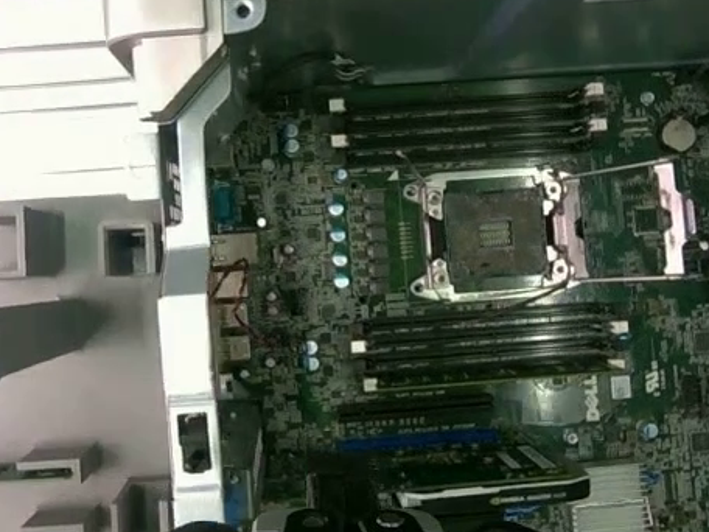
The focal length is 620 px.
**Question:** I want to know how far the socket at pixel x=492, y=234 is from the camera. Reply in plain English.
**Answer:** Depth: 0.367 m.

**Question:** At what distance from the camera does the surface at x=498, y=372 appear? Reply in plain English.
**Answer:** Close to 0.368 m.

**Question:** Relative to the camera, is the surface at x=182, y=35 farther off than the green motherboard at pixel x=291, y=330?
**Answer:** No

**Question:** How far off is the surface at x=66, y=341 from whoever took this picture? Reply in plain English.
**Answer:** About 0.330 m from the camera.

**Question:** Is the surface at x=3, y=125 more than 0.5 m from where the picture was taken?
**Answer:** No

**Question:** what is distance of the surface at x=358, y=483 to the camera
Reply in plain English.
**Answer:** Its depth is about 0.148 m.

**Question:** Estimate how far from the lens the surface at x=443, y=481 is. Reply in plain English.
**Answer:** 0.300 m.

